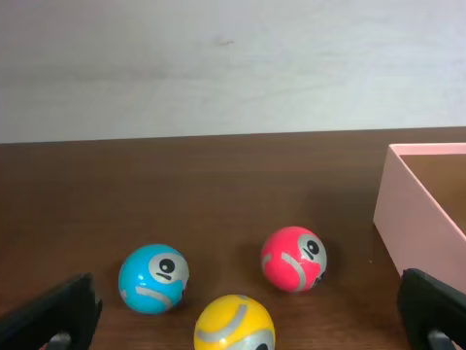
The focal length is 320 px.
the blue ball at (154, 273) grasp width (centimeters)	5.4
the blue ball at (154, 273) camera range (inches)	9.9
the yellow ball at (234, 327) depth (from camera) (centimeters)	20.8
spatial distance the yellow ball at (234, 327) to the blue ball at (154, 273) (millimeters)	82
